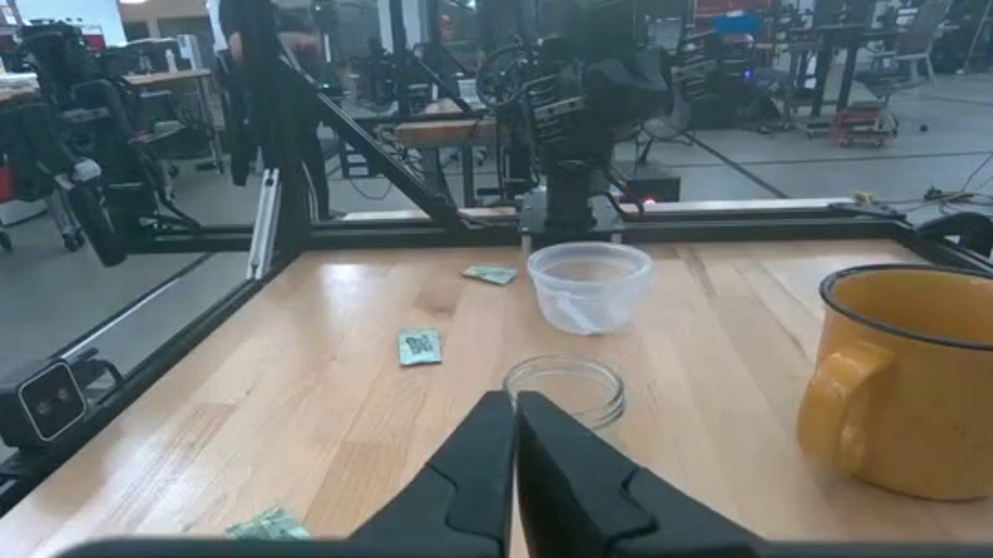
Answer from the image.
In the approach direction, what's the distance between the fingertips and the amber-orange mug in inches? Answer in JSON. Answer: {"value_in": 6}
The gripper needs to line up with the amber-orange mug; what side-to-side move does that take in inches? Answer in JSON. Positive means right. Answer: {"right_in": 8}
